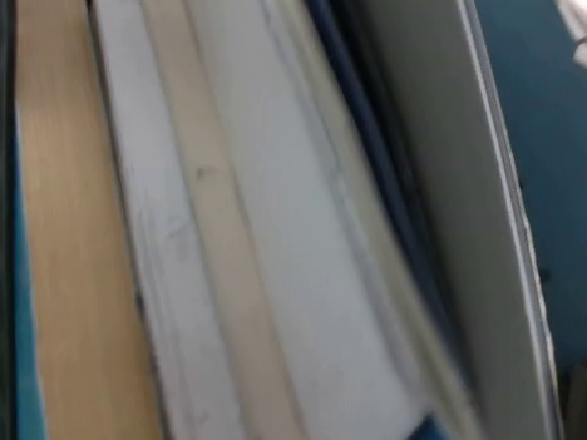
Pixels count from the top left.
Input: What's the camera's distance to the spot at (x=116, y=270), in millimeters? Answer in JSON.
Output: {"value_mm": 202}
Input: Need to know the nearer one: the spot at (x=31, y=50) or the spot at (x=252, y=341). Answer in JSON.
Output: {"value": "spot at (x=252, y=341)"}
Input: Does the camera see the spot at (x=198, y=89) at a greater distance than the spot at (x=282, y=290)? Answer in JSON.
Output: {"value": true}
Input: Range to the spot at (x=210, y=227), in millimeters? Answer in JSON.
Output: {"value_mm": 210}
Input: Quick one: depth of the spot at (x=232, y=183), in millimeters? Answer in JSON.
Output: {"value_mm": 217}
